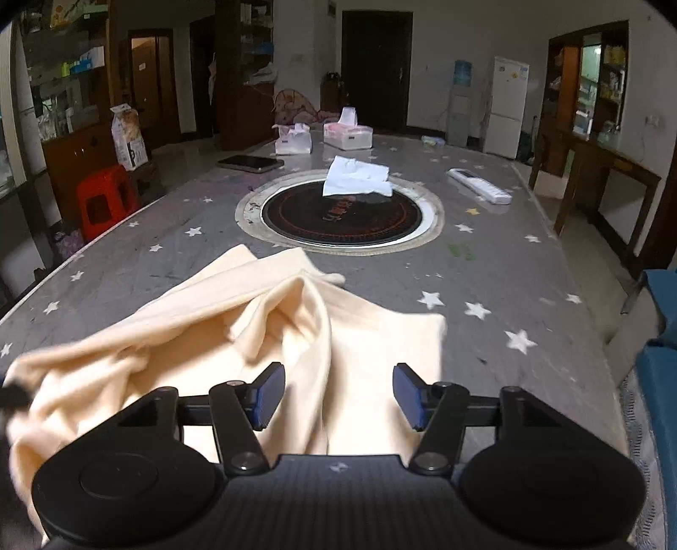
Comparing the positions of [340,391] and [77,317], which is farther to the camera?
[77,317]

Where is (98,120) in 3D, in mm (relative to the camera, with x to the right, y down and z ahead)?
(-1739, -1247, 1514)

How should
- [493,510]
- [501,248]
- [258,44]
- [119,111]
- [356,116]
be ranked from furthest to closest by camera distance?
1. [258,44]
2. [119,111]
3. [356,116]
4. [501,248]
5. [493,510]

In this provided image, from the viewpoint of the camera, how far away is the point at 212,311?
190 millimetres

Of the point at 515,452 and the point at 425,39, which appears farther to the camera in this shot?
the point at 425,39

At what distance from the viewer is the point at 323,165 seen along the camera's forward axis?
2.081ft

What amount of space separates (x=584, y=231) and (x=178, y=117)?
552.2cm

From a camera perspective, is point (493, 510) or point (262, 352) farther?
point (262, 352)

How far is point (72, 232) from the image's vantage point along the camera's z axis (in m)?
1.313

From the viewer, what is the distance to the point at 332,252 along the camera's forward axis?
1.181 feet

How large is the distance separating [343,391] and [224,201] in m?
0.400

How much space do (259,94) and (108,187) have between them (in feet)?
9.003

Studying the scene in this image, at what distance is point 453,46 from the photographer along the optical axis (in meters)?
3.245

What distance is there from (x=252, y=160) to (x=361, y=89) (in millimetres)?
4403

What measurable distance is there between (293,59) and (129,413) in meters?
4.537

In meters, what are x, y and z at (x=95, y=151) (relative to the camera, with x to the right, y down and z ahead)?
(-1.657, -0.968, 1.503)

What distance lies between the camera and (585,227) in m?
2.127

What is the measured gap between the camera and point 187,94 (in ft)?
12.108

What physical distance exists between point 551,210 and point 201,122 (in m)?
4.646

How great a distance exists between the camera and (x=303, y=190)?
1.705 feet

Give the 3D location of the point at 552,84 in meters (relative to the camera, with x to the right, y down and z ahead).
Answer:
(3.020, -2.937, 2.913)

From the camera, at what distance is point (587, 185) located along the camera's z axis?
7.384 feet

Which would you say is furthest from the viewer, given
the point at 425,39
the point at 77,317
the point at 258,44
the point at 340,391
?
the point at 425,39
